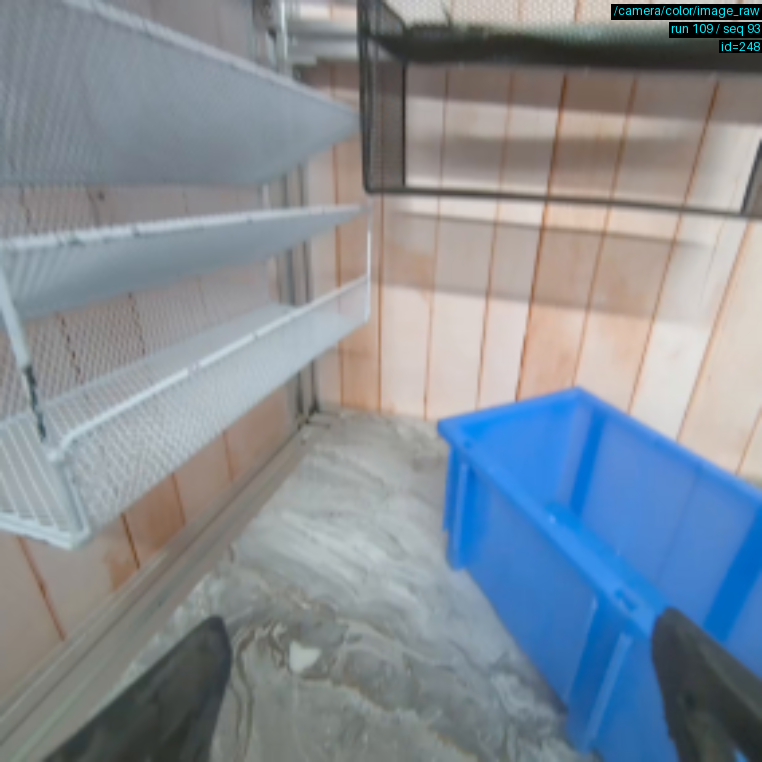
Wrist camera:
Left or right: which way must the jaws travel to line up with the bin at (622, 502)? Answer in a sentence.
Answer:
Horizontally, the bin at (622, 502) is offset from the gripper to the right.
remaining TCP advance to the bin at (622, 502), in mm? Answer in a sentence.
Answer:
To be level with the bin at (622, 502), the gripper must still advance 217 mm.
